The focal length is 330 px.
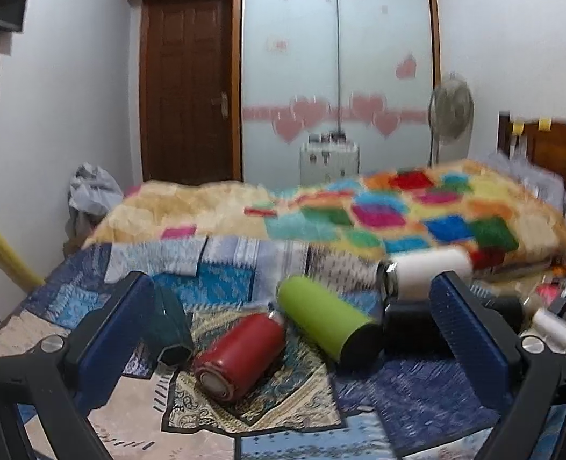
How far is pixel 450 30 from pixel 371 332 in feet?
8.069

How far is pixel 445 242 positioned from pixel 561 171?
3.069 ft

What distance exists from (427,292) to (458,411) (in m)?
0.197

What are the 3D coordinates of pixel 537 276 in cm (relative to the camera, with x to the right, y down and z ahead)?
(79.6, 18.3, 81.5)

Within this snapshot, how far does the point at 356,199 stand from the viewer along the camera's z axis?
1056 mm

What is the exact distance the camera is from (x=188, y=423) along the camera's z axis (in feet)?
0.927

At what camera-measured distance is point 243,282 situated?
0.672 meters

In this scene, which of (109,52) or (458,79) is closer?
(458,79)

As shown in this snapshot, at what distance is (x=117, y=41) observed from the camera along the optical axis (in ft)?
7.106

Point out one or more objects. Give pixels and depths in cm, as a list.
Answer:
- red cup (239,358): 32.4 cm
- dark teal cup (167,328): 36.4 cm
- green cup (328,320): 37.6 cm

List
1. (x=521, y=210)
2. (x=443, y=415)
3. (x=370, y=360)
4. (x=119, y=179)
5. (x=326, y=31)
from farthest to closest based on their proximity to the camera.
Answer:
(x=119, y=179)
(x=326, y=31)
(x=521, y=210)
(x=370, y=360)
(x=443, y=415)

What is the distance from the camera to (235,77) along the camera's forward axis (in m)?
2.077

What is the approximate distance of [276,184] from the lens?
2.376 metres

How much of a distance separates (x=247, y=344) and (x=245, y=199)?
2.744 feet

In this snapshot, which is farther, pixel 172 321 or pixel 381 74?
pixel 381 74

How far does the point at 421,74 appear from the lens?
2.154 metres

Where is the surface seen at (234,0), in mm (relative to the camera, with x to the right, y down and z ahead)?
(-356, -1570, 1873)

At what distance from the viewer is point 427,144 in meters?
2.327
